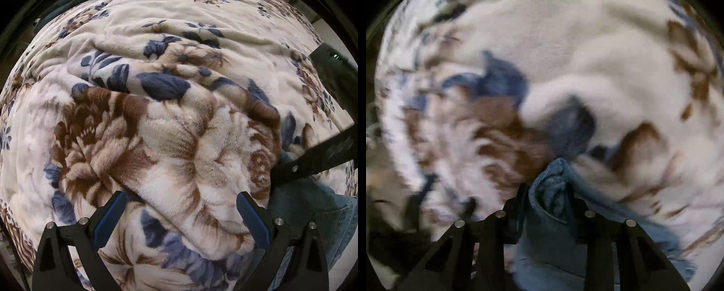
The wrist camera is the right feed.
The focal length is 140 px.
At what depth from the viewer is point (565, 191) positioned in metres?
0.100

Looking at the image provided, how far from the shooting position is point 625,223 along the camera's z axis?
0.065 m

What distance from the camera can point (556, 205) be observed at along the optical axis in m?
0.099

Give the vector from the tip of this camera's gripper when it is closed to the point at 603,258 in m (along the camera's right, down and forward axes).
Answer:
(0.027, 0.013, -0.083)

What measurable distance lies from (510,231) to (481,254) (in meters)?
0.025

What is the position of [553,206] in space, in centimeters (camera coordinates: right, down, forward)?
(0.7, 4.1, 9.9)

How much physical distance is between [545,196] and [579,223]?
0.110ft

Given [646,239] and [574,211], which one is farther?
[574,211]

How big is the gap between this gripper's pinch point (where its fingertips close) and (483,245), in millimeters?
83

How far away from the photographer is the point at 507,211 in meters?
0.081

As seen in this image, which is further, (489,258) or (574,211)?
(574,211)

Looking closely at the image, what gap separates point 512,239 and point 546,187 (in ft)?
0.148

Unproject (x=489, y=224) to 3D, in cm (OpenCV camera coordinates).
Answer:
(-3.2, 4.2, 6.8)

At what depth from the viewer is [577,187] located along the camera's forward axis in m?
0.102

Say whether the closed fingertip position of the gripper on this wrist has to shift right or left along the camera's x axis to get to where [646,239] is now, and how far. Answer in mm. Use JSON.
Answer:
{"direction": "right", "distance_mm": 57}

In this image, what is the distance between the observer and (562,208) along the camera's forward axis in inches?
3.87

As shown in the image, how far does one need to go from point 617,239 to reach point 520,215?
0.063 metres

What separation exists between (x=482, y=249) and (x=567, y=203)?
64 mm

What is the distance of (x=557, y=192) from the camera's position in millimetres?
101

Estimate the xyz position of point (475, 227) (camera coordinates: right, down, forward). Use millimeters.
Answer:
(-43, 47, 70)

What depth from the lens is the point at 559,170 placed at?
98 millimetres

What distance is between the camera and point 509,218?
7.6cm
